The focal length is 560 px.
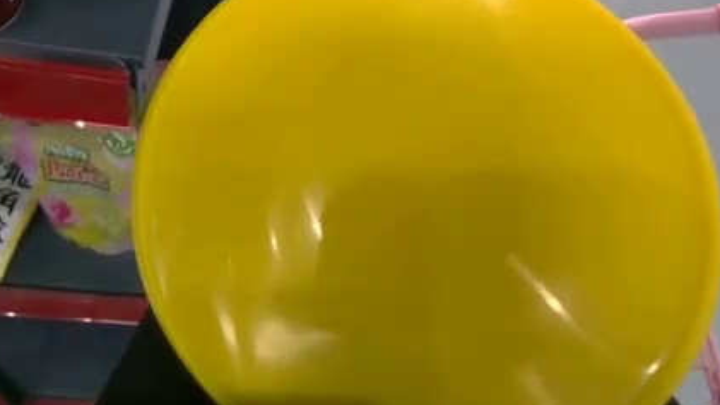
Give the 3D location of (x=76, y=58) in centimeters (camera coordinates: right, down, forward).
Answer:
(-16.8, -8.5, 31.2)

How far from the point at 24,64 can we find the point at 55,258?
0.427 meters

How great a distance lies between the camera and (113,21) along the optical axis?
326 millimetres

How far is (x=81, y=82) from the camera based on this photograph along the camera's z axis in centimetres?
31.2

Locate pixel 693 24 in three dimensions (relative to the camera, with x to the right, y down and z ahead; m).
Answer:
(0.358, -0.193, 0.626)

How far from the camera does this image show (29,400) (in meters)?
0.948

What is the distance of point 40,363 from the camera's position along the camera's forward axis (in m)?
0.963

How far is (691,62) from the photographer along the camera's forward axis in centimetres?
203.9

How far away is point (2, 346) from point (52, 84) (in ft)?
2.829

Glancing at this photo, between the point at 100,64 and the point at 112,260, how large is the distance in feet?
1.384

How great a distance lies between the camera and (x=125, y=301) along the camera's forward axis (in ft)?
2.185

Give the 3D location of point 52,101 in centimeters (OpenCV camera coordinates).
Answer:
(-18.6, -6.0, 31.8)

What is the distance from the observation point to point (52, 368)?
964 mm

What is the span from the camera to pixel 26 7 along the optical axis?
1.031 feet

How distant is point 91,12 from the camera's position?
0.325 meters
